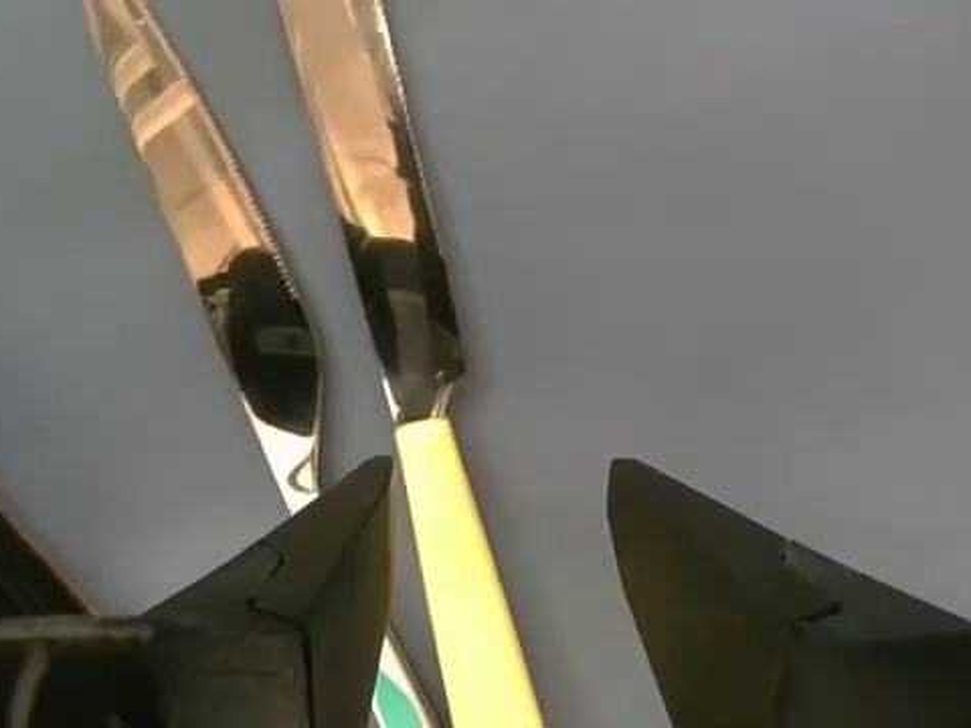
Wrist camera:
**Question:** in my own camera frame should I move up or down so I'm pointing straight at the cream-yellow-handled knife seen at <397, 385>
Answer in a sentence.
**Answer:** It's up.

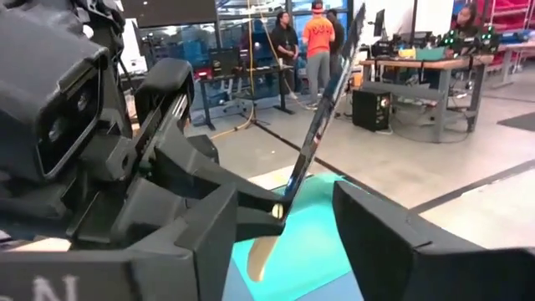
**Question:** in my own camera frame should I move up or down so I'm pointing straight at the cream handle seen at <261, 256>
Answer in a sentence.
**Answer:** It's down.

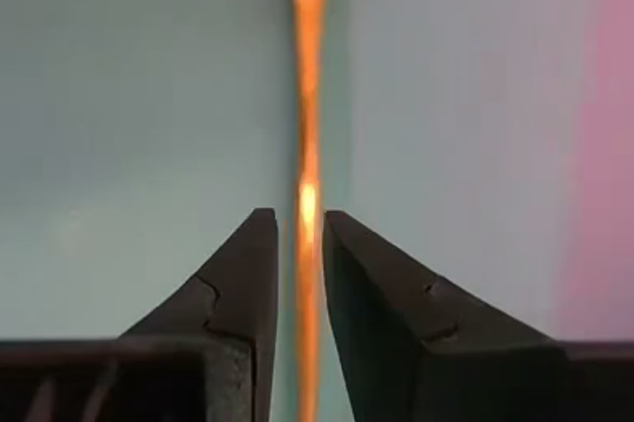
**Question:** in my own camera frame should I move up or down so I'm pointing straight at the thin golden utensil seen at <301, 87>
Answer in a sentence.
**Answer:** It's up.

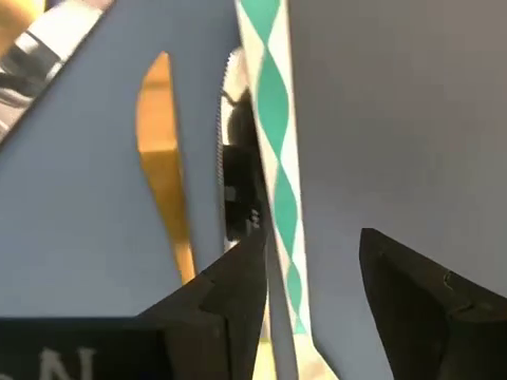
**Question:** in my own camera frame should I move up or down so I'm pointing straight at the gold-tan handled knife seen at <165, 168>
Answer in a sentence.
**Answer:** It's up.

